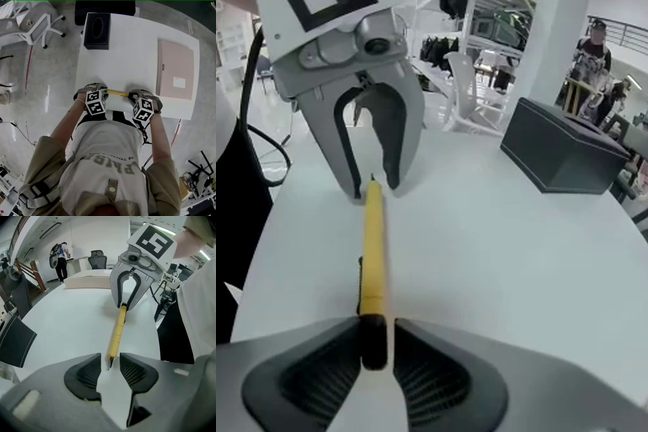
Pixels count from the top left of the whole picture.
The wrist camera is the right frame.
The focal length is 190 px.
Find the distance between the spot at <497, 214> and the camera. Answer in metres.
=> Close to 0.217 m.
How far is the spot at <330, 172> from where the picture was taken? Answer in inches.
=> Around 7.8 in.
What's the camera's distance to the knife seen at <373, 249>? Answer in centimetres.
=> Estimated at 13.5 cm.
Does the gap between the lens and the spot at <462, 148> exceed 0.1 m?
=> Yes.
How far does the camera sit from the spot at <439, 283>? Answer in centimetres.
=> Its depth is about 14.5 cm.
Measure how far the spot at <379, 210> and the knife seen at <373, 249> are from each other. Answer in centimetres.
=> ~3.5 cm
